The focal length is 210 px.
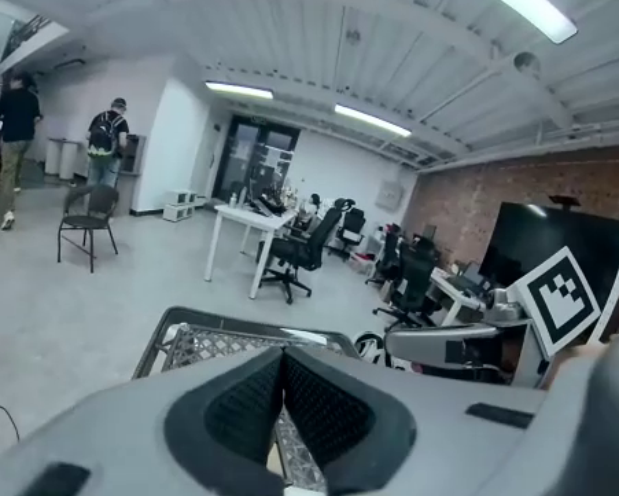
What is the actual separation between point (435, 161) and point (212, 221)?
16.002 feet

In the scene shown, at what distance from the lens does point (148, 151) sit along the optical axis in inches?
96.51

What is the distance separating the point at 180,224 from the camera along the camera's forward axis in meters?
3.090

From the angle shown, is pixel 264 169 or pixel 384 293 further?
pixel 264 169

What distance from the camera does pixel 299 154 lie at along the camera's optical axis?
15.120ft

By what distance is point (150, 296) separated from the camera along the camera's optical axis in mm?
1325

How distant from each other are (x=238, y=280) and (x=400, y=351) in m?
2.139

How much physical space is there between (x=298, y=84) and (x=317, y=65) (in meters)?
0.651

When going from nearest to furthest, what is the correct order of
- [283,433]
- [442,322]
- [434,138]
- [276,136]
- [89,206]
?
[283,433]
[89,206]
[442,322]
[434,138]
[276,136]

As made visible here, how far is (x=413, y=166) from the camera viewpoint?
181.06 inches

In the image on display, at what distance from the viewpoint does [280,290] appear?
228.6 cm

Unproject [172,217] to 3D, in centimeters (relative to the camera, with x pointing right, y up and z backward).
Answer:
(-233.3, 52.4, -305.4)

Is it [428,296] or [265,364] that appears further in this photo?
[428,296]

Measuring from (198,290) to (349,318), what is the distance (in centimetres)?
160.7

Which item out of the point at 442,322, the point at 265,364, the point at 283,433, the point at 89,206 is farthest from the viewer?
the point at 442,322

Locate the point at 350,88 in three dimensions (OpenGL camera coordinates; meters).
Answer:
(0.695, 2.420, -2.721)

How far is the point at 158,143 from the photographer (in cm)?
259.1

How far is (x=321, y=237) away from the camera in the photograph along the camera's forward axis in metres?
2.083

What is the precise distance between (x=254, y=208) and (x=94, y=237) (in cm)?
193.8

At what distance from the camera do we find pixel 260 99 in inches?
141.63

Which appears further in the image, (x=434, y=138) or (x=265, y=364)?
(x=434, y=138)

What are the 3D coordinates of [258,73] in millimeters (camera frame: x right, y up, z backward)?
(-764, 2955, -2800)

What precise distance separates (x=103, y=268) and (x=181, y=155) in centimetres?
289.3
